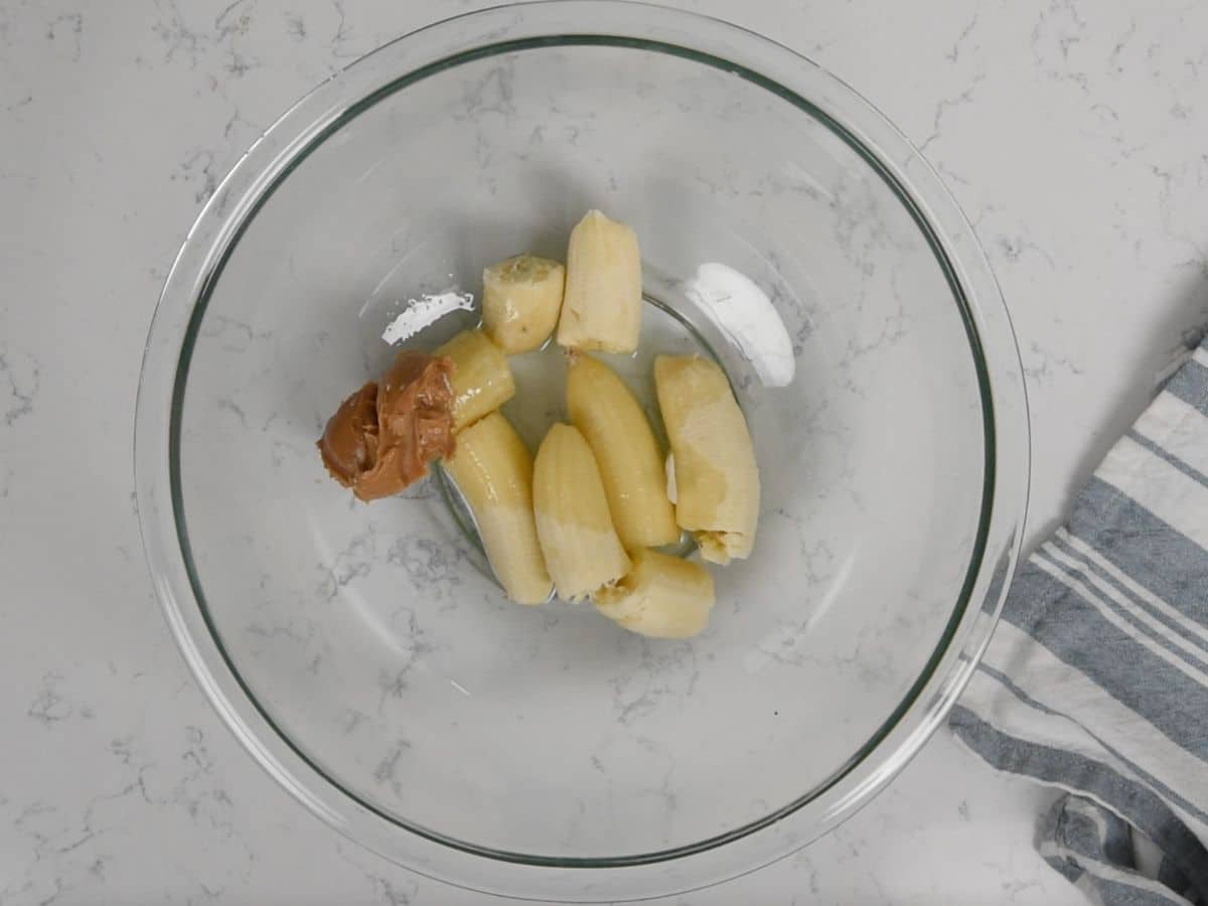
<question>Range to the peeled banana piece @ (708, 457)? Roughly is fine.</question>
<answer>about 65 cm</answer>
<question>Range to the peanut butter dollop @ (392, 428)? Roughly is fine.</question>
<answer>about 62 cm</answer>
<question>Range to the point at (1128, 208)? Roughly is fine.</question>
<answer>about 69 cm</answer>
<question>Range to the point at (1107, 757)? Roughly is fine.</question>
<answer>about 69 cm</answer>
